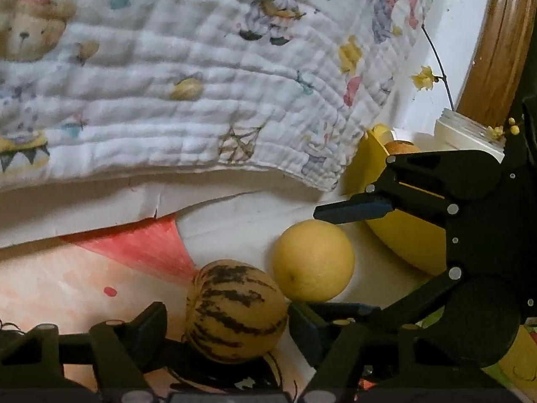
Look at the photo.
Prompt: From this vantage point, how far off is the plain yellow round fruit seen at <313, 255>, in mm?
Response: Around 184 millimeters.

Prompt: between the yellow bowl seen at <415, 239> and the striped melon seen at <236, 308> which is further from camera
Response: The yellow bowl is further away.

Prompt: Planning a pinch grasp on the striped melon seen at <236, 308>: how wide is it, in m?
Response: It measures about 0.05 meters.

